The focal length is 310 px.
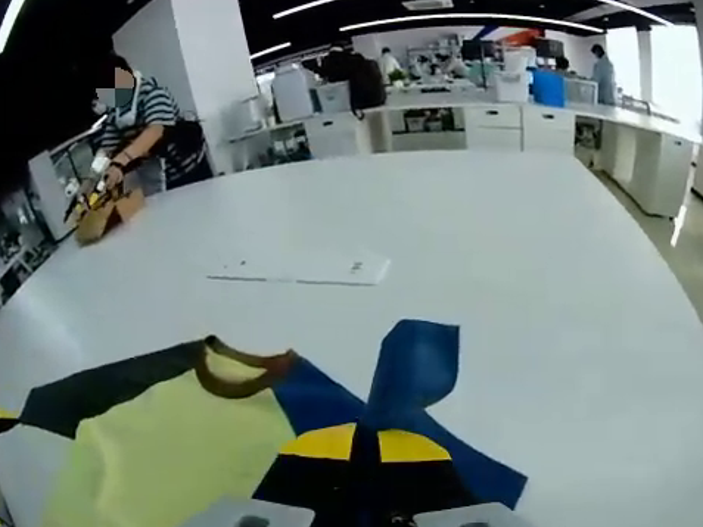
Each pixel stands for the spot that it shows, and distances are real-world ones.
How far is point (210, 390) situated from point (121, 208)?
1.143 metres

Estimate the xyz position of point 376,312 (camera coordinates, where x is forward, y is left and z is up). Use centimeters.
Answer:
(34.8, -2.8, -5.6)

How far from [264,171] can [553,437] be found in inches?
39.99

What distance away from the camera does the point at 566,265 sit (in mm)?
331

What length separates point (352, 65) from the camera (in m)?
1.887

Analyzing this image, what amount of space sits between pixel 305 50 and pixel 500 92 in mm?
4833

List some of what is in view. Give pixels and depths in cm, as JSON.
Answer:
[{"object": "white sheet", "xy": [302, 271], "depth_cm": 44.7}]

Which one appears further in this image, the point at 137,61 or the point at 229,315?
the point at 137,61

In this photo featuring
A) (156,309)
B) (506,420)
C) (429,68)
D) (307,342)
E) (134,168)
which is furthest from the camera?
(429,68)

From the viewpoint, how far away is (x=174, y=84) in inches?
84.00

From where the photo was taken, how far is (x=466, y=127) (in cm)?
183.6

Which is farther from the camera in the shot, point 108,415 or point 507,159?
point 507,159

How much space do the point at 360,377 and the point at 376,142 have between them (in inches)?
98.85

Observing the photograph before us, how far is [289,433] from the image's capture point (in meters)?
0.235

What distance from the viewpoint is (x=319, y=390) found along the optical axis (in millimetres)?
268

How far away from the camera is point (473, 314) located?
0.312 metres

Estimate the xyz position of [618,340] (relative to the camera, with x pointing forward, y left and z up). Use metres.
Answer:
(0.216, -0.260, -0.072)

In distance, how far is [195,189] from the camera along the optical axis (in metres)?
1.057
